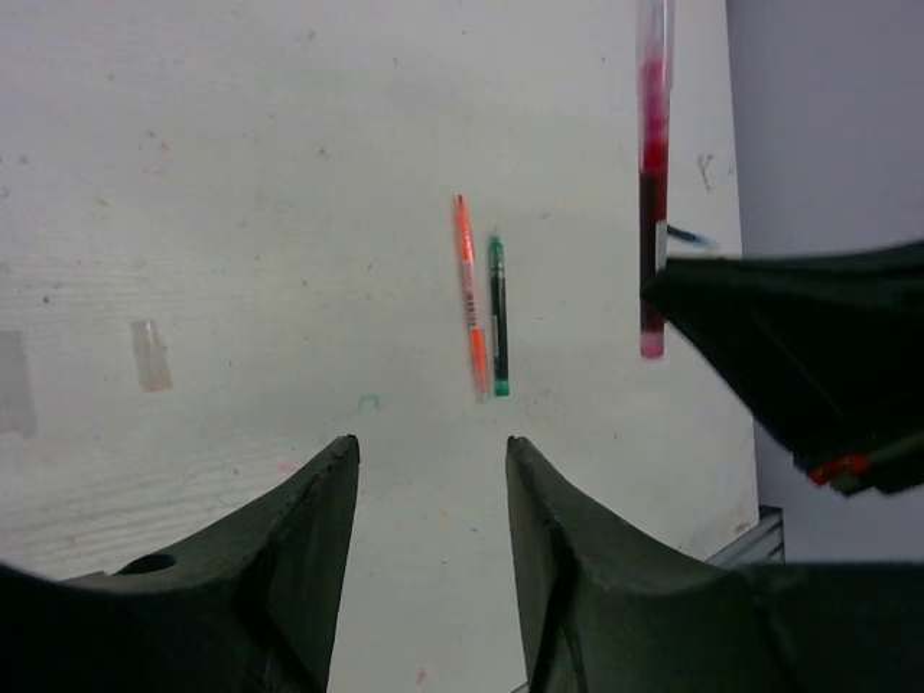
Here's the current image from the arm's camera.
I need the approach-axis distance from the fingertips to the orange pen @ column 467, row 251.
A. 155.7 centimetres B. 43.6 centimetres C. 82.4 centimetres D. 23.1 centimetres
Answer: D
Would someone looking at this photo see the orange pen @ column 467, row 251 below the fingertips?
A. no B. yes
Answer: A
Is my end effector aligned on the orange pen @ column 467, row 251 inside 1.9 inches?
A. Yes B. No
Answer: B
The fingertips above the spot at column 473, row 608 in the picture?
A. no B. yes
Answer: B
